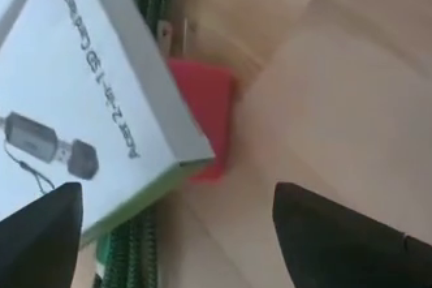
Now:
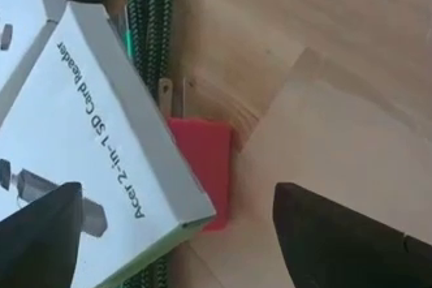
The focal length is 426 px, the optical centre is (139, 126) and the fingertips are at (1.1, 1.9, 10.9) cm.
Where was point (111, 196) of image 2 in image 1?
[105, 138]
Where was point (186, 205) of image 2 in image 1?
[184, 144]
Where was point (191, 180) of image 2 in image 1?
[191, 122]
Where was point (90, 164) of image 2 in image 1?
[83, 104]
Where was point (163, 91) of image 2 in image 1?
[162, 34]
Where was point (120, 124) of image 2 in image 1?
[117, 59]
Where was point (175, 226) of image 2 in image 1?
[172, 163]
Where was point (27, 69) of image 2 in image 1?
[19, 8]
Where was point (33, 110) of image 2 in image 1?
[24, 49]
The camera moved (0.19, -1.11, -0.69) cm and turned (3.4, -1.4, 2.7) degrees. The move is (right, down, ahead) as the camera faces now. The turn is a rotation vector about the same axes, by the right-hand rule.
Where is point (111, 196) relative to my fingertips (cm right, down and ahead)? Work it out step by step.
Same point in image 1: (105, 138)
Lens distortion: small
With the camera's turn undone = (105, 138) rotated by (-3.4, 1.4, -2.7) degrees = (117, 165)
Parallax in y = 165 - 196 = -31 px
Pixels from centre = 165 - 126 = 39 px
Depth = (focal length * move down - pixels from centre * move ahead) / parallax = (426 * (-1.11) - 39 * (-0.69)) / (-31) = (-472.86 - (-26.91)) / (-31) = -445.95 / (-31) = 14.4 cm
Right of the camera = (x - centre x) * depth / focal length = (111 - 139) * 14.4 / 426 = -0.9 cm
Down from the camera = (y - centre y) * depth / focal length = (196 - 126) * 14.4 / 426 = 2.4 cm
Offset = (right, down, depth) - fingertips = (-0.9, 2.4, 14.4) - (1.1, 1.9, 10.9) = (-2.0, 0.5, 3.5) cm
Would the fingertips close on that exact spot? no
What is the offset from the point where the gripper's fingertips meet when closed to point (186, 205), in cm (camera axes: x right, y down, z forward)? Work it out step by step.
Same point in image 1: (184, 144)
Lens distortion: small
With the camera's turn undone = (184, 144) rotated by (-3.4, 1.4, -2.7) degrees = (196, 167)
Parallax in y = 167 - 205 = -38 px
Pixels from centre = 167 - 126 = 41 px
Depth = (focal length * move down - pixels from centre * move ahead) / parallax = (426 * (-1.11) - 41 * (-0.69)) / (-38) = (-472.86 - (-28.29)) / (-38) = -444.57 / (-38) = 11.7 cm
Right of the camera = (x - centre x) * depth / focal length = (186 - 139) * 11.7 / 426 = 1.3 cm
Down from the camera = (y - centre y) * depth / focal length = (205 - 126) * 11.7 / 426 = 2.2 cm
Offset = (right, down, depth) - fingertips = (1.3, 2.2, 11.7) - (1.1, 1.9, 10.9) = (0.2, 0.3, 0.8) cm
Would the fingertips close on that exact spot? maybe
